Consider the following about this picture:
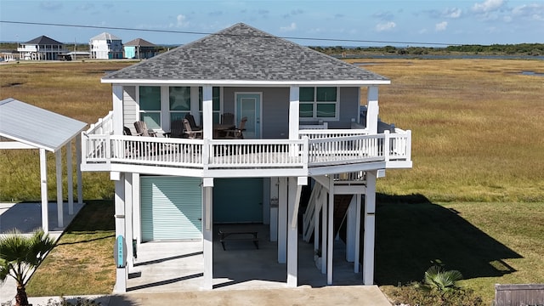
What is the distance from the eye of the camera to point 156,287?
725 inches

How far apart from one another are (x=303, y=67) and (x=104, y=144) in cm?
603

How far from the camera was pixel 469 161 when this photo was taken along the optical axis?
3719 cm

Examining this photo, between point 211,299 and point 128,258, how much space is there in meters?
3.64

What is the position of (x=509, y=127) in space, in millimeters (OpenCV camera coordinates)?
(17310, -1827, 47219)

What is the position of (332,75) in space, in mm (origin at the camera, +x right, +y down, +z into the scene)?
(1725, -2207, 18391)

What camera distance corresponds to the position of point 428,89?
7469cm

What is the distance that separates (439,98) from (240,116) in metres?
48.3

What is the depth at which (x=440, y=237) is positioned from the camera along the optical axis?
24016 mm

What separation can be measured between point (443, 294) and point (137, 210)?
10846mm

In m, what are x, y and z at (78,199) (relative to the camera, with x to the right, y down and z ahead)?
(-8.29, 1.99, 27.80)

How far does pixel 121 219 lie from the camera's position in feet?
59.6

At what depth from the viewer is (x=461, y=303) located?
17.2 meters

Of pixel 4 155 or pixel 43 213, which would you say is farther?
pixel 4 155

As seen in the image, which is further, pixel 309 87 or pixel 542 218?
pixel 542 218

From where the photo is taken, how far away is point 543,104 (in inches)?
2361

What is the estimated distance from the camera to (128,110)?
815 inches

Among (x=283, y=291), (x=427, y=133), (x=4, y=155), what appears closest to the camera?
(x=283, y=291)

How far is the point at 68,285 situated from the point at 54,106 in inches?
1514

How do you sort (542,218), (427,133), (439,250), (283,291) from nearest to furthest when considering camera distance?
(283,291)
(439,250)
(542,218)
(427,133)

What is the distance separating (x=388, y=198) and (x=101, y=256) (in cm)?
1403

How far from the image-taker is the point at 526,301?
1599 centimetres

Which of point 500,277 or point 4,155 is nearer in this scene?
point 500,277
